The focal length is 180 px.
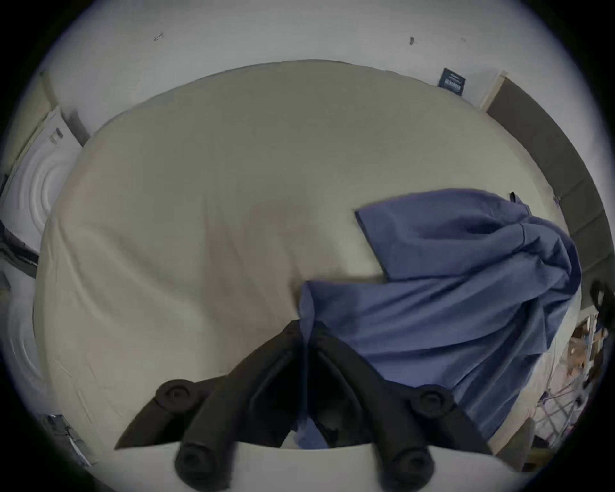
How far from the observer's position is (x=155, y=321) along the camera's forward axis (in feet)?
0.411

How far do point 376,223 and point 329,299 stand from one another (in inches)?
3.19

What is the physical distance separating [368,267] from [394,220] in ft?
0.166

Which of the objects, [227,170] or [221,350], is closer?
[221,350]

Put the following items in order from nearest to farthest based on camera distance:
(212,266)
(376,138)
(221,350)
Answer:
1. (221,350)
2. (212,266)
3. (376,138)

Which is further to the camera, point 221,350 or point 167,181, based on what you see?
point 167,181

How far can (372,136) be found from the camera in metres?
0.224

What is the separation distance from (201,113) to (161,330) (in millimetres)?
381

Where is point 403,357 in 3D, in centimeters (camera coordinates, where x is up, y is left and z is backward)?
(-9.5, -8.1, -12.3)

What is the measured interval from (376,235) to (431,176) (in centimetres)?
14.6

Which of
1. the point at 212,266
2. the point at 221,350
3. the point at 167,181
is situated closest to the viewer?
the point at 221,350

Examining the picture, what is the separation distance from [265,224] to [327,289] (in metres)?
0.080

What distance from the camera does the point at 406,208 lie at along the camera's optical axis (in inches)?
6.19

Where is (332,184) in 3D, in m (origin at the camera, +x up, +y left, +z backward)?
(0.065, -0.026, -0.183)

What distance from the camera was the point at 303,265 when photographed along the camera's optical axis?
0.150m

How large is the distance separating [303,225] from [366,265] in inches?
2.60

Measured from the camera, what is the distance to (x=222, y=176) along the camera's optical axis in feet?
0.607

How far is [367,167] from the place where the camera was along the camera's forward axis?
197 mm

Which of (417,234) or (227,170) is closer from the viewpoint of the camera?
(417,234)

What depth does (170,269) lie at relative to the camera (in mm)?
144

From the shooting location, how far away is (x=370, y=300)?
134 mm

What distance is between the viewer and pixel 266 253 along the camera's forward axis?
153 millimetres

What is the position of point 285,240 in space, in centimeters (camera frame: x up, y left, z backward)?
(0.5, 1.9, -15.7)
